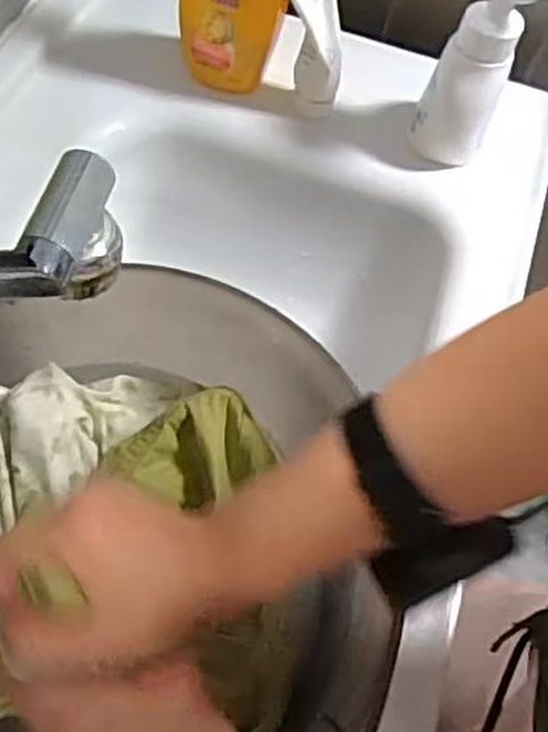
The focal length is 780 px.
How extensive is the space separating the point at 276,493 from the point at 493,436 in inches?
4.08

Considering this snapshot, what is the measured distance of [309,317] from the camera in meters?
0.789

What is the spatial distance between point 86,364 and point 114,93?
0.885ft

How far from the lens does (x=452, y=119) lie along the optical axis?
26.68 inches

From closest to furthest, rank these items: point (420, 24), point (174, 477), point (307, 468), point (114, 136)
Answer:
1. point (307, 468)
2. point (174, 477)
3. point (114, 136)
4. point (420, 24)

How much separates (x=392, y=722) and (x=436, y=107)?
1.559 ft

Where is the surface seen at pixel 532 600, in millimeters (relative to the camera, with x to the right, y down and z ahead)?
(169, 155, 550)

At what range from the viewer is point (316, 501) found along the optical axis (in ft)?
1.202

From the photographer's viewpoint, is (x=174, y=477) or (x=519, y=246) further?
(x=519, y=246)

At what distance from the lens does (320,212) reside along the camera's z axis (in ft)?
2.424

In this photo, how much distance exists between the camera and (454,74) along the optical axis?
2.154 feet

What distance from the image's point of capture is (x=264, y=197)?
742 millimetres

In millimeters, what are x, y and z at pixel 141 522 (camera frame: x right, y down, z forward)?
(-63, 74, 370)

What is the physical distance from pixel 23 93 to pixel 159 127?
0.412 feet

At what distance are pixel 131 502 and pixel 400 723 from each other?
0.773ft

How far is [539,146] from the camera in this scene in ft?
2.424

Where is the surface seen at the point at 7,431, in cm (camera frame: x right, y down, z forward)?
(-18.9, 4.6, 53.9)

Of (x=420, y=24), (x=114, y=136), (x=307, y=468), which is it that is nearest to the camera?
(x=307, y=468)

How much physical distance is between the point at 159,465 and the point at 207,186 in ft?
1.034

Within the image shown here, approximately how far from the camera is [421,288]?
0.754 m

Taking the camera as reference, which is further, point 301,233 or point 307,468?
point 301,233

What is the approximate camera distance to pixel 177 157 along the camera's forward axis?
2.380 ft
